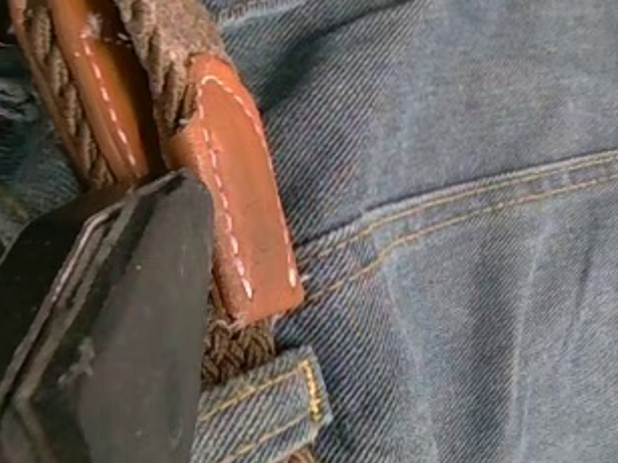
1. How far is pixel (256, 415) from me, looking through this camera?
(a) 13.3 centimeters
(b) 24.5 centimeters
a
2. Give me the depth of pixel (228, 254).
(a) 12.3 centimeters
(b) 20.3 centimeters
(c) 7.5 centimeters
a
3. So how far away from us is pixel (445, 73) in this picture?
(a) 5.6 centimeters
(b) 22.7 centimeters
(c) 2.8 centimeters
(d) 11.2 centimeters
b
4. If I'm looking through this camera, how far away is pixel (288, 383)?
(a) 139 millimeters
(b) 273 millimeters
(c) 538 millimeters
a
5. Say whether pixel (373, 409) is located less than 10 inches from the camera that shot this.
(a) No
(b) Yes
b
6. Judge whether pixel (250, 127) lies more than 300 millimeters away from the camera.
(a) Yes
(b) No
b
